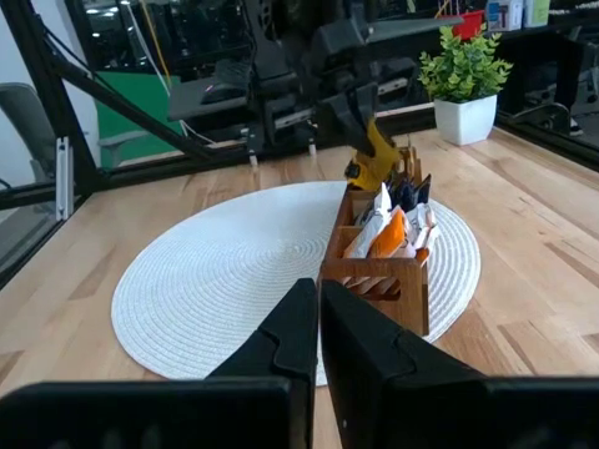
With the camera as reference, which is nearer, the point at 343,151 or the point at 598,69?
the point at 343,151

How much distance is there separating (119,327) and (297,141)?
0.476 meters

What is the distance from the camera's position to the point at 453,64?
1.963 feet

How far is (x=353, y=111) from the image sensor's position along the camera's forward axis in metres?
0.449

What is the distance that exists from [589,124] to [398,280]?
3.675m

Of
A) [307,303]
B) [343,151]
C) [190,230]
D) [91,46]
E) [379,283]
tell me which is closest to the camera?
[307,303]

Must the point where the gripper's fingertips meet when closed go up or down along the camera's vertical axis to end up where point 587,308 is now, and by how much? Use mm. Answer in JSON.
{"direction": "down", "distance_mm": 42}

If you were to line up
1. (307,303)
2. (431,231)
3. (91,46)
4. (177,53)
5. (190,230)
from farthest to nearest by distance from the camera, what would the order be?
(91,46)
(177,53)
(190,230)
(431,231)
(307,303)

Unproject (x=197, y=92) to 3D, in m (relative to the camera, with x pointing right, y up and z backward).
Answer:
(-0.273, 0.353, -1.077)

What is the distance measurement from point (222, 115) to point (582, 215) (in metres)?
0.732

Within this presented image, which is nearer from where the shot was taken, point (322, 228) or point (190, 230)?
point (322, 228)

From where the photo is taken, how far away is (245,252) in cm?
45.2

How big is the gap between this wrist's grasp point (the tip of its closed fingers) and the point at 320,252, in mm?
317

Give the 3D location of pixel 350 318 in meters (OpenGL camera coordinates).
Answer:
(0.010, -0.019, -0.081)

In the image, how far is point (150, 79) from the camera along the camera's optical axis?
3.337 m

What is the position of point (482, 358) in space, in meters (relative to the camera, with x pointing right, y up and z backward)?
(0.123, -0.090, -0.275)

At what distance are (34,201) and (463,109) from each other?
0.747 meters

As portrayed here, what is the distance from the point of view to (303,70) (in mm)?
462

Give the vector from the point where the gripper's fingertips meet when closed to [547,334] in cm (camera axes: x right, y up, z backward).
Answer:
(16.5, -5.7, -17.5)

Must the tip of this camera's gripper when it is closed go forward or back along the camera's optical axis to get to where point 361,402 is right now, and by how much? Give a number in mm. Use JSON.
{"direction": "back", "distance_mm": 39}

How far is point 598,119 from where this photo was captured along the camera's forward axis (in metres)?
3.203

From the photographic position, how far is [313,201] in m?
0.543

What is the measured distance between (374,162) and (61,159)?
54.2 cm

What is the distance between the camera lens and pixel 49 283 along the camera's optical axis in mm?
460

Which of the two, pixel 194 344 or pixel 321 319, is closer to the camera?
pixel 321 319

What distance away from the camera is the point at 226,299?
0.377 m

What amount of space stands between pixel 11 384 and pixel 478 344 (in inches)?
14.38
